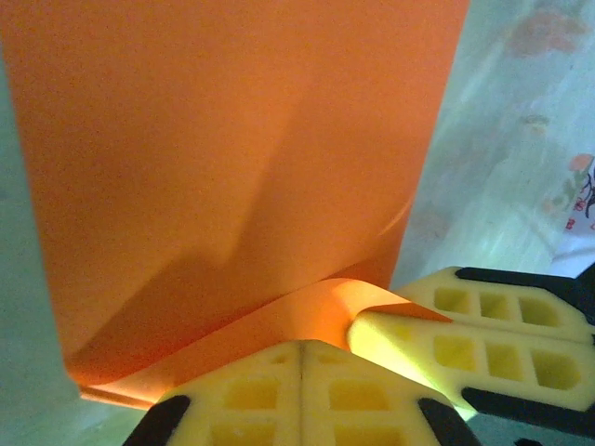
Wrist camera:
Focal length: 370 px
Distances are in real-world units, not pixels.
need distance the point at (256, 135) to the point at (238, 108)
0.6 cm
Tell me the distance from the viewpoint to the point at (305, 59).
6.8 cm
Seen from the camera, which is farther off, the point at (535, 387) or the point at (481, 295)?
the point at (481, 295)
What's the depth to the point at (238, 108)?
6.1 cm
